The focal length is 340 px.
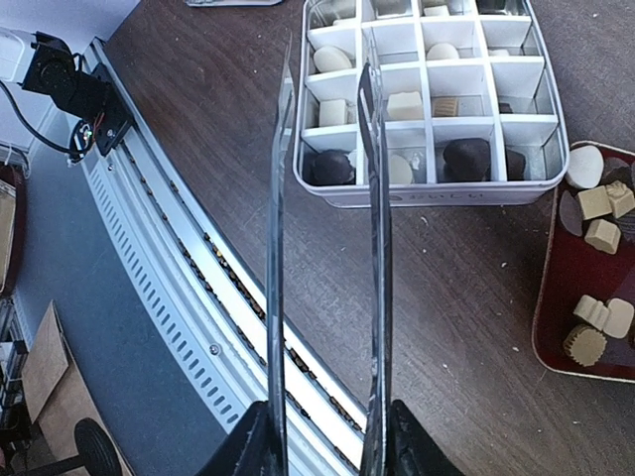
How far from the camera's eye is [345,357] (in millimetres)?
254

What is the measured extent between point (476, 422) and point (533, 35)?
296 millimetres

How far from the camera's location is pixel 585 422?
18.0 cm

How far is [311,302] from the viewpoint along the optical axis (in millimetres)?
270

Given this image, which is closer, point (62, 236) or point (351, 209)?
point (351, 209)

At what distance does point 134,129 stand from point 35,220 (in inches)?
12.42

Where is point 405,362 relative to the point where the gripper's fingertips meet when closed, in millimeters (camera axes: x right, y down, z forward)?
(61, 42, 146)

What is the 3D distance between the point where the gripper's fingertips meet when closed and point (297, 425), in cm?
20.2

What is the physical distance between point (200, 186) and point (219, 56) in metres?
0.158

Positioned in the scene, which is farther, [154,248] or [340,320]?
[154,248]

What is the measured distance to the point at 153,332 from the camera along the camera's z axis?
32.1 cm

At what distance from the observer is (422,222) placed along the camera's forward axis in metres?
0.246

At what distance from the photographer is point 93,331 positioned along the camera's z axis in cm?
36.1

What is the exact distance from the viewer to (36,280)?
43.8 cm

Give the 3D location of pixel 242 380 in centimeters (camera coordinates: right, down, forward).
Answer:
(-7.2, 13.1, 27.9)

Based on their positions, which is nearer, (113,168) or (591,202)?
(591,202)

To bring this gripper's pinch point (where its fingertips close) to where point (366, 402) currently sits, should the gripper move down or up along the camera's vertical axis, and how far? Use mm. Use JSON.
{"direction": "down", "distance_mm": 78}

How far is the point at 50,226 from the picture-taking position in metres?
0.431

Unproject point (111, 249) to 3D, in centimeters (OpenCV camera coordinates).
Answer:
(-25.9, 1.7, 35.9)

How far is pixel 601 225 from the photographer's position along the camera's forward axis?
6.99 inches

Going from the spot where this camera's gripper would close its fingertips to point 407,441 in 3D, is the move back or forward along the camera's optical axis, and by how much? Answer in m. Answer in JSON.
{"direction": "back", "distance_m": 0.024}

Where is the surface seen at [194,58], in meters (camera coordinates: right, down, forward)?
(-0.156, -0.216, 0.352)

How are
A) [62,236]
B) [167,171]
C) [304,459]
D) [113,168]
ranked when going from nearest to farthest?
[304,459] → [167,171] → [113,168] → [62,236]

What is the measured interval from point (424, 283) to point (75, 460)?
1.667 ft

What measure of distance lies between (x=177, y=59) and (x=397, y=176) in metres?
0.330

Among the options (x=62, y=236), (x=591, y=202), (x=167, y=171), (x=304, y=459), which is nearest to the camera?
(x=591, y=202)

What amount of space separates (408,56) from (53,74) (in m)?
0.404
